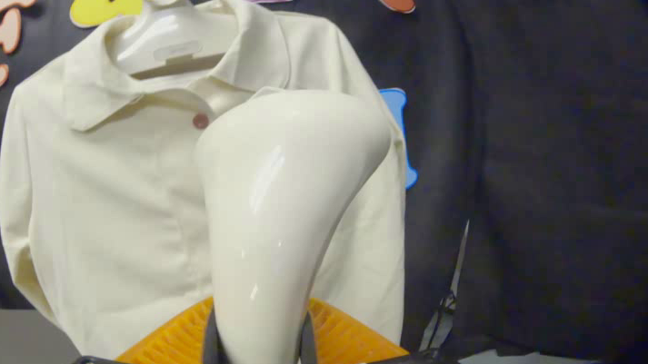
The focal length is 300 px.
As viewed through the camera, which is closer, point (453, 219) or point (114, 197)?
point (114, 197)

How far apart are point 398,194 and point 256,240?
0.868 feet

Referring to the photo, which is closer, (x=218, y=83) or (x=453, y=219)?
(x=218, y=83)

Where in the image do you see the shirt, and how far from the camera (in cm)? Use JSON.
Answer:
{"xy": [102, 195], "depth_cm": 20.1}

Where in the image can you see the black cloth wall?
[547, 133]

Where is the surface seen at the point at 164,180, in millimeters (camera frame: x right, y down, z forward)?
(-133, -1, 226)

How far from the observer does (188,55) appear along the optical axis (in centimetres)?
22.1

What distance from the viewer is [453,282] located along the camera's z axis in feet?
3.45

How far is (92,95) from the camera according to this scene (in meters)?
0.19

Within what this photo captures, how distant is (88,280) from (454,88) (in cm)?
95.0

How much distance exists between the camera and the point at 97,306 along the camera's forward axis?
20.1cm

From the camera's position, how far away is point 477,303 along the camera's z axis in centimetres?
100.9

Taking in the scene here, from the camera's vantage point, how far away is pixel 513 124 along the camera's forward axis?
2.561 feet

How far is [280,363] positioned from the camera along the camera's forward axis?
96mm

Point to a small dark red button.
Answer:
[201, 121]

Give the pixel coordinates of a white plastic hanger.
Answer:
(160, 36)

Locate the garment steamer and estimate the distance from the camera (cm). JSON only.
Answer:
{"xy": [279, 213], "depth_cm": 10.5}

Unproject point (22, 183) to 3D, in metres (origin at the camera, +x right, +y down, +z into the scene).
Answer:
(-0.275, 0.006, 0.169)

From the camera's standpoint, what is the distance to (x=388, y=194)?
0.34 metres

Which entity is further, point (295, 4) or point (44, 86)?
point (295, 4)

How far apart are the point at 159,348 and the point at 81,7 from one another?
0.75m

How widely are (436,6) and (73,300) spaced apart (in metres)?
1.18
